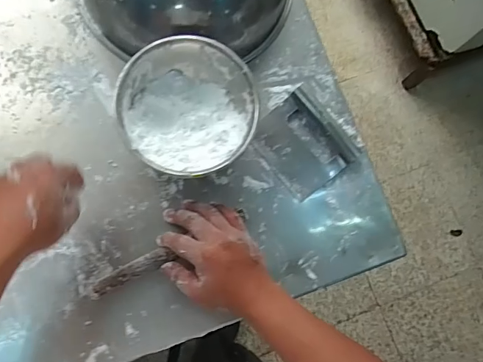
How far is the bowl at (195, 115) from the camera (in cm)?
52.9
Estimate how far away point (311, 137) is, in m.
0.56
